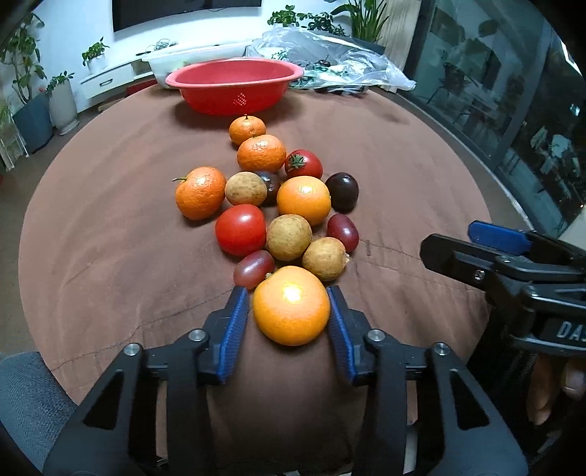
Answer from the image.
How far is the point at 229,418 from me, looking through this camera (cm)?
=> 8.6 cm
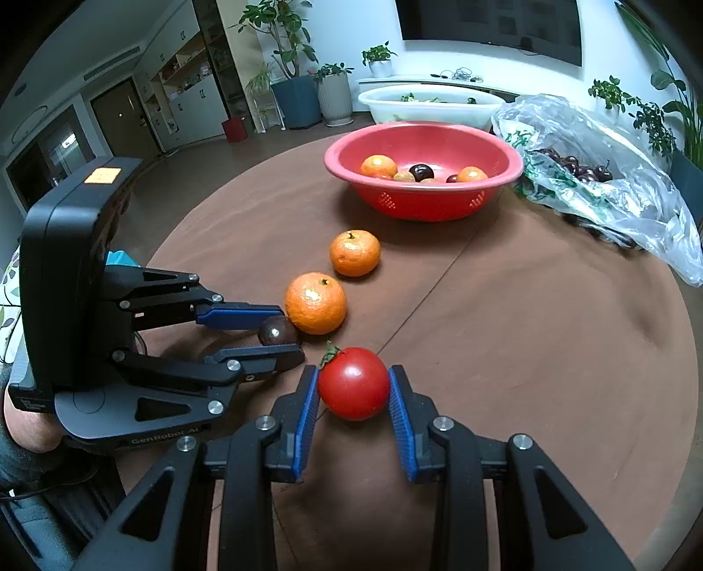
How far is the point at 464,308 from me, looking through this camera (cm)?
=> 17.1 cm
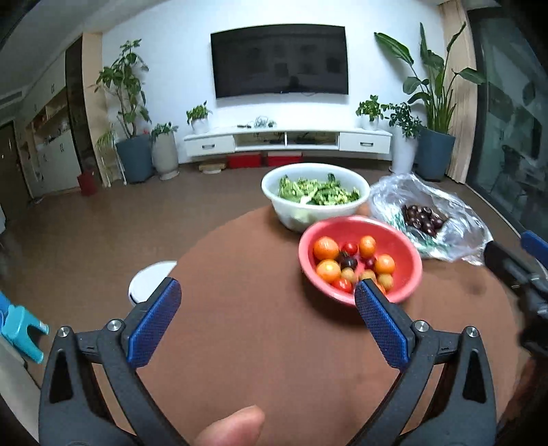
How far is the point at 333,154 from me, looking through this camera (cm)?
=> 210.9 cm
